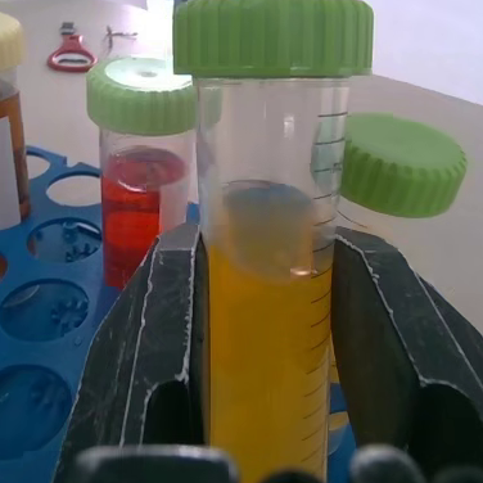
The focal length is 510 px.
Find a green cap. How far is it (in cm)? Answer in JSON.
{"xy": [247, 35], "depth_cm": 7.2}
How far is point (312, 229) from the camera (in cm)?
8.4
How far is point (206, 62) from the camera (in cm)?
7.7
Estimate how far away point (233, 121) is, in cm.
8.1
